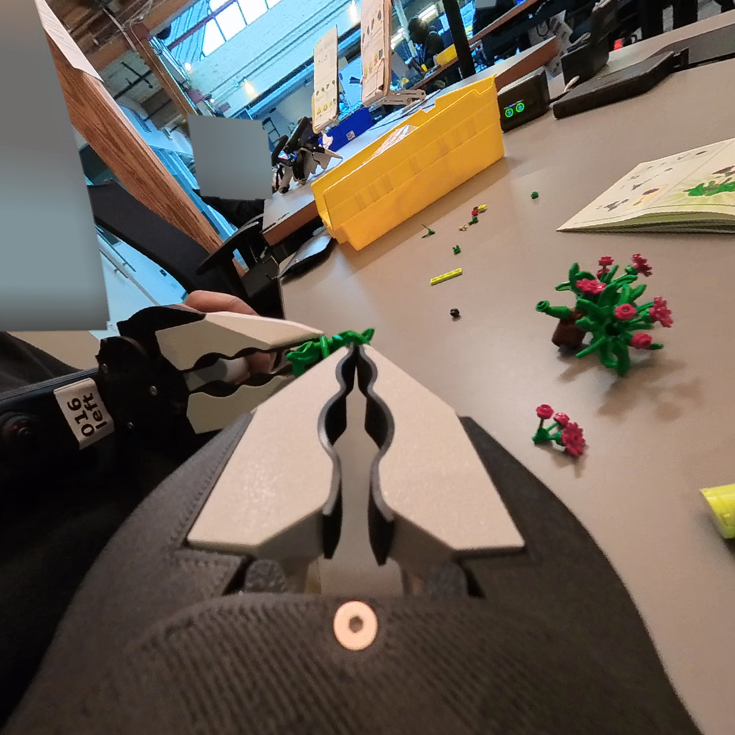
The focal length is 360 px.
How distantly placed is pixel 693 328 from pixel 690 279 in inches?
1.72

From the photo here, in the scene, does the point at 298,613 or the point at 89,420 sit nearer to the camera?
the point at 298,613

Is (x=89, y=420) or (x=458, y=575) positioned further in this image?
(x=89, y=420)

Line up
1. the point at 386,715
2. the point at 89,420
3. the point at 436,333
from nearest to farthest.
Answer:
the point at 386,715 < the point at 89,420 < the point at 436,333

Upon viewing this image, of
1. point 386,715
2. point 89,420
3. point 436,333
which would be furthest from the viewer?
point 436,333

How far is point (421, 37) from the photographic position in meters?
3.78

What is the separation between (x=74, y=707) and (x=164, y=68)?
6737 mm

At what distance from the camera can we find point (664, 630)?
4.45 inches

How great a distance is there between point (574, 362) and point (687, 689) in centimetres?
14.6

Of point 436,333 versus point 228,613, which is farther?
point 436,333

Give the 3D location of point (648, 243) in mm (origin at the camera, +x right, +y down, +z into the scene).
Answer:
(192, -84, 254)

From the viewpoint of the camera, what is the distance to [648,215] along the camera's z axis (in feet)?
0.84

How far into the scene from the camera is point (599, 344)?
0.584ft

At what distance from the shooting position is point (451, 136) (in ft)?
1.72

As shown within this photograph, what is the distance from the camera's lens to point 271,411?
0.09 meters

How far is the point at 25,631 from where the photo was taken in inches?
5.55

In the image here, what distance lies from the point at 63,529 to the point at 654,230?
1.350ft

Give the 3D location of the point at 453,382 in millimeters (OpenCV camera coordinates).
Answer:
(58, 11, 247)

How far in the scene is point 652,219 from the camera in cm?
25.3

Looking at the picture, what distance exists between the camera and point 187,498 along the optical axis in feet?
0.23

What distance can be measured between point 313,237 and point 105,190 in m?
0.90

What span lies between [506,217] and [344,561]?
0.38 metres

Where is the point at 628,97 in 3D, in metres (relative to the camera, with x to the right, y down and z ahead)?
(0.335, -0.347, 0.482)
